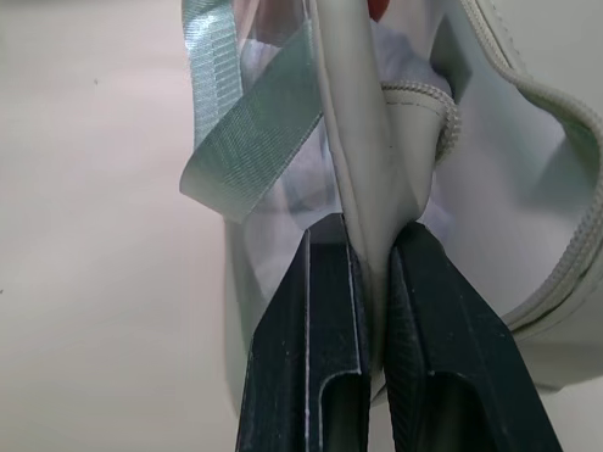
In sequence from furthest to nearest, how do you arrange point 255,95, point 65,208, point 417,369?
point 65,208 → point 255,95 → point 417,369

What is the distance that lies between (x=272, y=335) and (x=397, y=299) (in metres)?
0.019

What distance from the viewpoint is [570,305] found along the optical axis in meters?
0.077

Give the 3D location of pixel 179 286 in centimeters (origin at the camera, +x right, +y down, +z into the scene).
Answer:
(-5.6, 2.8, 22.4)

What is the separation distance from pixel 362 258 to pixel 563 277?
3.3cm

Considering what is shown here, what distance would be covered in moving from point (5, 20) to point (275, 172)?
9.82 inches

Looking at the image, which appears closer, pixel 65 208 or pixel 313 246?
pixel 313 246

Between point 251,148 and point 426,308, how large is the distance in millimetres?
74

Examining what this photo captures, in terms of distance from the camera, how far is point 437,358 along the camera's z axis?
6.1 centimetres

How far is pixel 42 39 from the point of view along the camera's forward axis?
0.911 ft

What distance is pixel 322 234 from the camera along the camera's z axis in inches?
3.12

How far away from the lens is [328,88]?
8.0cm

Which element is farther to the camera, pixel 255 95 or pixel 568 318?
pixel 255 95

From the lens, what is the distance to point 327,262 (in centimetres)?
7.3

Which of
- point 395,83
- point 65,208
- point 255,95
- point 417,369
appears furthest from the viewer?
point 65,208

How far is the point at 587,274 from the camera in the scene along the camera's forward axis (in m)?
0.074

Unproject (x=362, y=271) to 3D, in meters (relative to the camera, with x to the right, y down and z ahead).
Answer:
(0.009, 0.007, 0.075)

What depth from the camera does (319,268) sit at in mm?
72

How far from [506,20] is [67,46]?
0.871ft

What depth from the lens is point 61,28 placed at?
28.4cm

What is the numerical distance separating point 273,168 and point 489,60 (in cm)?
6.0

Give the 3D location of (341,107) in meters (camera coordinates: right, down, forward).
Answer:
(0.007, -0.020, 0.078)
